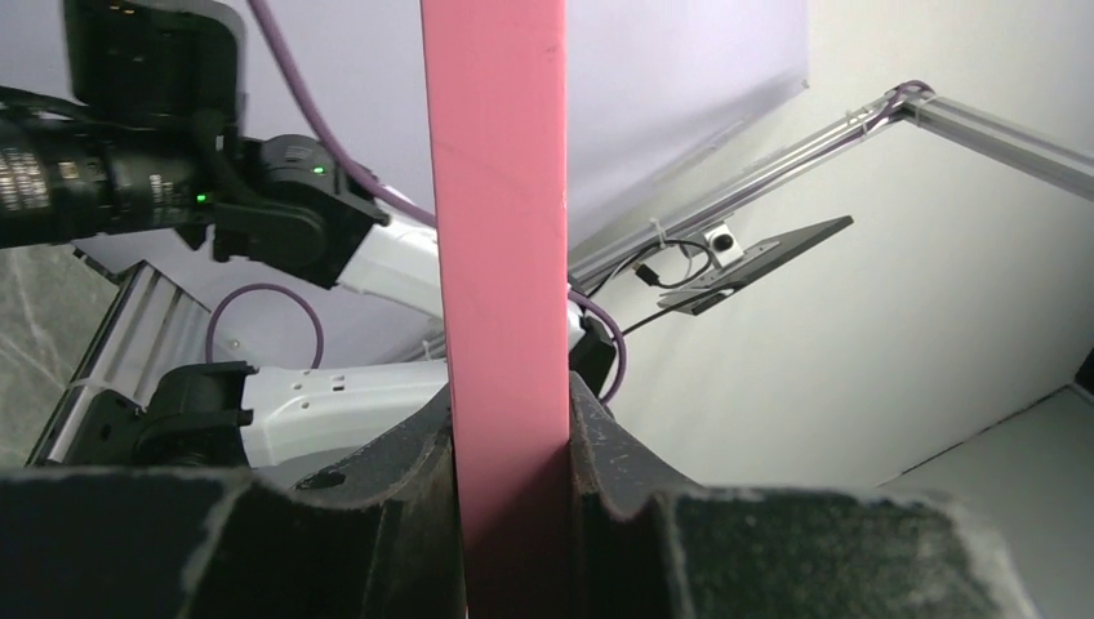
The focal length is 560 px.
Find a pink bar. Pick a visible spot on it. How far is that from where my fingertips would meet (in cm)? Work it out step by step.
Where the fingertips would meet: pixel (522, 378), depth ≈ 14.9 cm
Pink bar: pixel (496, 39), depth ≈ 7.8 cm
Forward = object depth - fingertip depth = 7.8 - 14.9 = -7.1 cm
Right of the fingertips ≈ -0.1 cm
Down from the fingertips ≈ -5.6 cm
Straight-line distance = sqrt(forward^2 + right^2 + down^2) = sqrt((-7.1)^2 + (-0.1)^2 + (-5.6)^2) = 9.0 cm
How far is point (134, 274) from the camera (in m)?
0.60
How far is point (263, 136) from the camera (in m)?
0.57
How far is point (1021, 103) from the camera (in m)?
0.94
